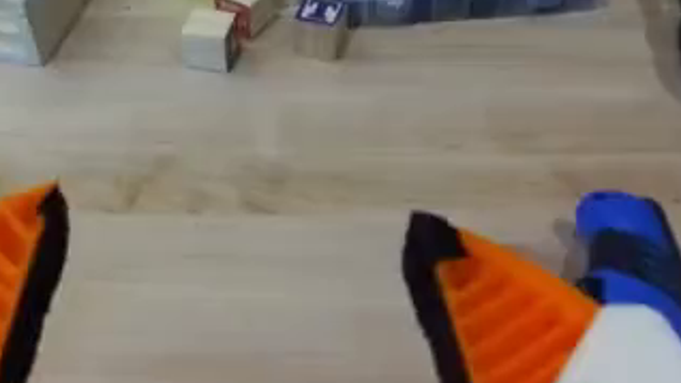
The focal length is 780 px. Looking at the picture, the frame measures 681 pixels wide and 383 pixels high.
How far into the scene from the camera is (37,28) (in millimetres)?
498

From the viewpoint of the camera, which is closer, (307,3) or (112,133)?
(112,133)

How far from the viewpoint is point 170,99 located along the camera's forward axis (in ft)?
1.64

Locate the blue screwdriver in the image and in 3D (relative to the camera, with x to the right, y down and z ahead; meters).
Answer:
(634,262), at (0.137, 0.033, 0.396)

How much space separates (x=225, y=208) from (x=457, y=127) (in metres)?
0.15

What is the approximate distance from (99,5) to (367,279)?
29.9 cm

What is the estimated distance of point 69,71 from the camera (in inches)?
20.15

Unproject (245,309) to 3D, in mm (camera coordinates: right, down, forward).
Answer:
(-50, 61, 406)

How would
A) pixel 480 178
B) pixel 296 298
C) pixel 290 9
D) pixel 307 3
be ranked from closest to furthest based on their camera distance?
pixel 296 298, pixel 480 178, pixel 307 3, pixel 290 9

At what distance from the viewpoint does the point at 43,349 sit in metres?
0.38

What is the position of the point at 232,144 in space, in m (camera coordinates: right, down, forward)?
(-0.067, -0.029, 0.478)

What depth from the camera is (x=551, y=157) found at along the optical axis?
485 mm

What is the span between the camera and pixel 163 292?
408 mm

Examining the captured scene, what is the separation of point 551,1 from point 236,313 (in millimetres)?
314

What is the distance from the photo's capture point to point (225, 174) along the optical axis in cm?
46.2

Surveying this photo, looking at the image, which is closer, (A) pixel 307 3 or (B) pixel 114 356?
(B) pixel 114 356

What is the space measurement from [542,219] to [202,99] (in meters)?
0.22

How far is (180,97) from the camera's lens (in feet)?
1.65
